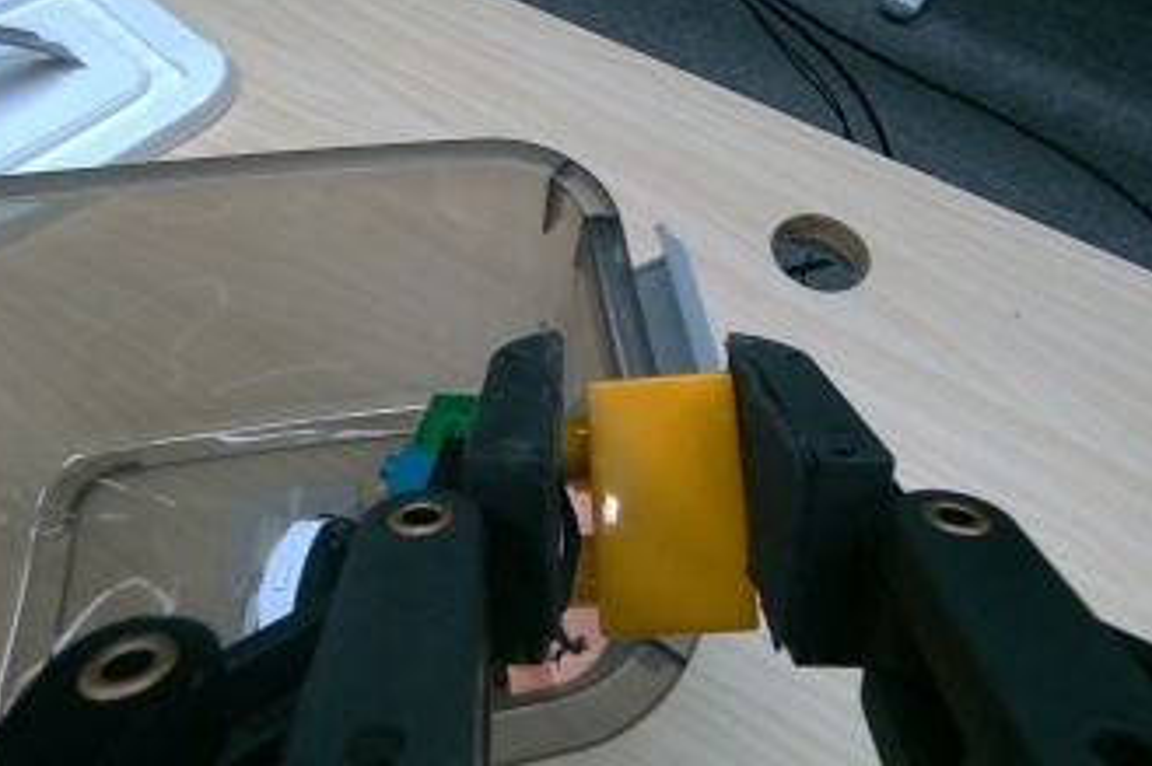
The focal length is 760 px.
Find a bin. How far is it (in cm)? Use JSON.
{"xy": [194, 278], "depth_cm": 24.5}
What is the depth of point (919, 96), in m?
1.439
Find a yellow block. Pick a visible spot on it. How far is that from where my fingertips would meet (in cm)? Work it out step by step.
Where the fingertips would meet: pixel (640, 390), depth ≈ 11.2 cm
Yellow block: pixel (670, 522), depth ≈ 9.3 cm
Forward = object depth - fingertip depth = 9.3 - 11.2 = -1.9 cm
Right of the fingertips ≈ 0.2 cm
Down from the fingertips ≈ 1.5 cm
Straight-line distance = √(forward² + right² + down²) = √((-1.9)² + 0.2² + 1.5²) = 2.4 cm
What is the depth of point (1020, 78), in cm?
148.4
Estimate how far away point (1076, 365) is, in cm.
35.3
